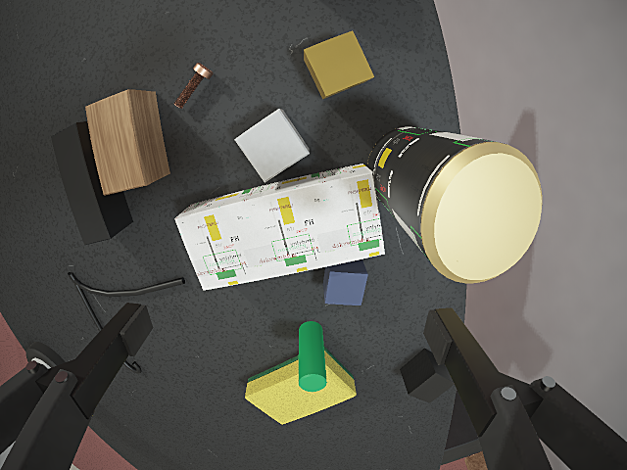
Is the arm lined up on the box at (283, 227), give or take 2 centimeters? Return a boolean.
true
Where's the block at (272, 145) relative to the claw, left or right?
left
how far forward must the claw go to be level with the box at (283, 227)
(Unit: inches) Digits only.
4.2
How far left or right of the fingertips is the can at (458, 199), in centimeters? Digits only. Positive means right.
6.8
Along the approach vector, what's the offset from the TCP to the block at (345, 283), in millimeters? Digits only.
115
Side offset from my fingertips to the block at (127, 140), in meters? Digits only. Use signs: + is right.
-0.113
